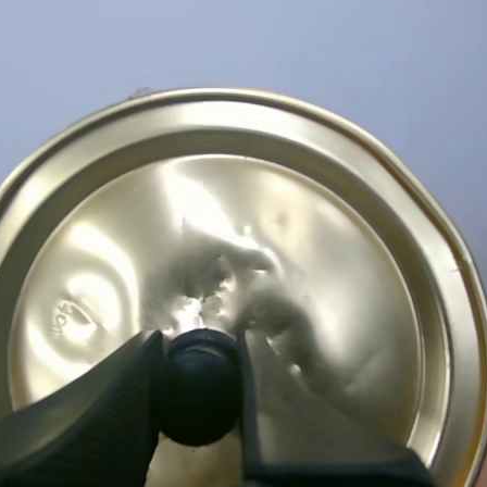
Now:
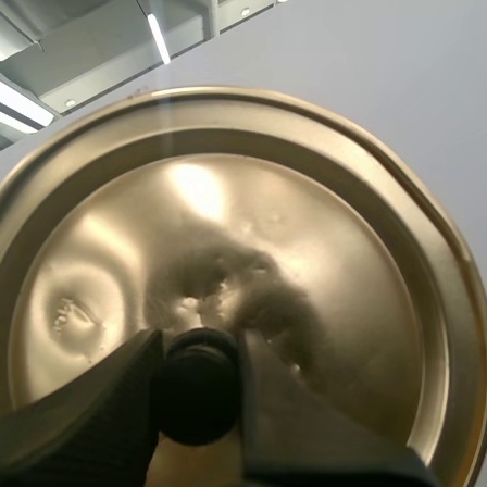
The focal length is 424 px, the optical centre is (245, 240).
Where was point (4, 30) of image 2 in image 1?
out of view
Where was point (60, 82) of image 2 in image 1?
out of view
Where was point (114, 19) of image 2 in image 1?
out of view
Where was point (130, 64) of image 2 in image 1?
out of view
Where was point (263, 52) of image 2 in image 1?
out of view
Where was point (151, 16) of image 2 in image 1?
out of view
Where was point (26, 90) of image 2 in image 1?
out of view
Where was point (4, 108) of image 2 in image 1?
out of view
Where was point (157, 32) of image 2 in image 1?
out of view
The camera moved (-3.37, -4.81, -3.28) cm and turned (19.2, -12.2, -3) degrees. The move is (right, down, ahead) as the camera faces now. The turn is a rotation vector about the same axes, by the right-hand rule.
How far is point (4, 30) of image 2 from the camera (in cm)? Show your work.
Match in image 1: out of view, so can't triangulate
Depth ≈ 207.6 cm
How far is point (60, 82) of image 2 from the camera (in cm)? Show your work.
Match in image 1: out of view, so can't triangulate
Depth ≈ 286.9 cm
